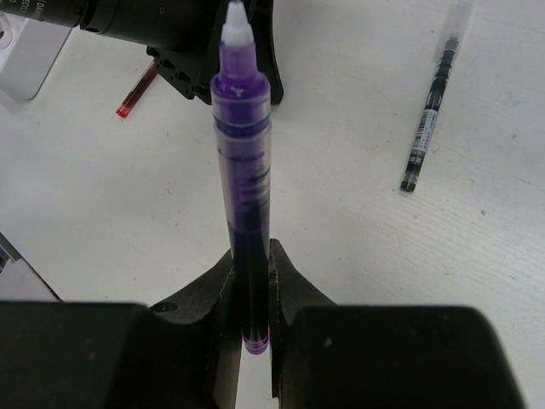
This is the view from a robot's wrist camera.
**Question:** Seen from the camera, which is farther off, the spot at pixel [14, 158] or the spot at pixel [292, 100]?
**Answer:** The farther one is the spot at pixel [14, 158].

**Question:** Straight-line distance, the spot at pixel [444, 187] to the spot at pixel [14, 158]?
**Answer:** I get 18.8 inches.

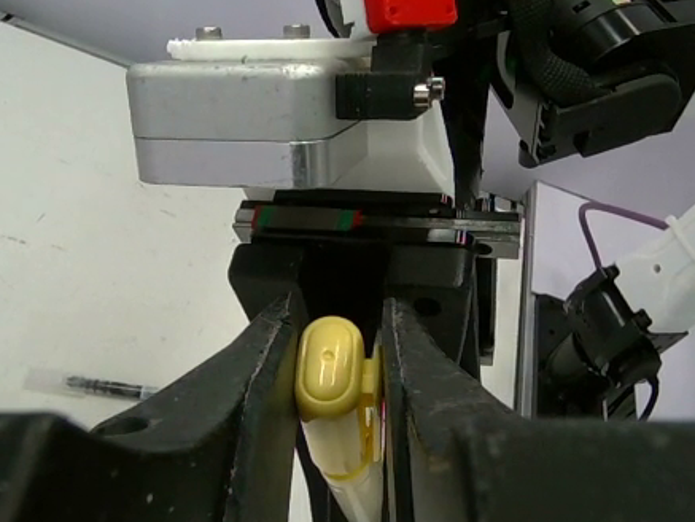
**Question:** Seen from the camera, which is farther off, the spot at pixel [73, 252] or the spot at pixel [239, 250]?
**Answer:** The farther one is the spot at pixel [73, 252].

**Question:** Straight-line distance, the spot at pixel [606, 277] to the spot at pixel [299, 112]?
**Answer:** I get 17.8 inches.

